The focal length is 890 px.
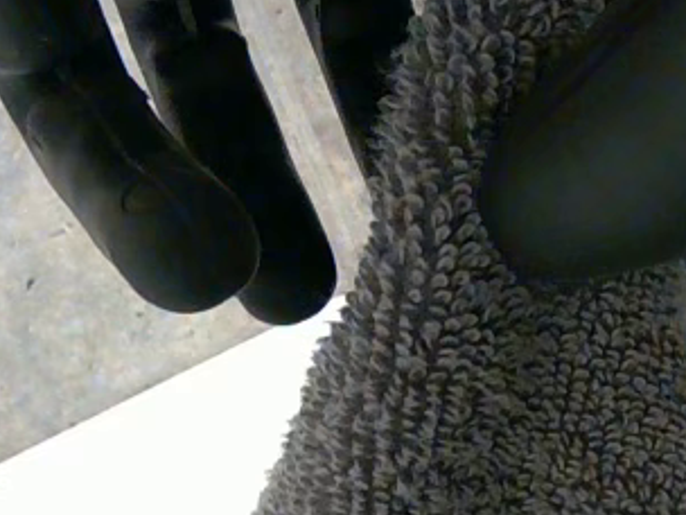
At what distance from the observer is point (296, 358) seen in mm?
557

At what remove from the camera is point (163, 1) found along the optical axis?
151mm

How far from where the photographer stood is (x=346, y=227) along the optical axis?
0.669m

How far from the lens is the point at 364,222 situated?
0.674 meters

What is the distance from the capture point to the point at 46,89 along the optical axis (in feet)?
0.429

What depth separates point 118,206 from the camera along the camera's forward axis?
12.1 cm

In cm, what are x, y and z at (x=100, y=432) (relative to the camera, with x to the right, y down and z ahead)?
(-15.3, 11.2, 57.6)

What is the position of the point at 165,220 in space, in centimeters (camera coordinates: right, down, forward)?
(-2.3, -0.5, 11.9)

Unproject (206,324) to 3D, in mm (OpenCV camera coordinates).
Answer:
(-95, 48, 643)

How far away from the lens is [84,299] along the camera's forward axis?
61.8cm

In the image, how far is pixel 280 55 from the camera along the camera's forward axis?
0.646m

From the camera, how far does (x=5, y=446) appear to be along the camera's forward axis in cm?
60.9
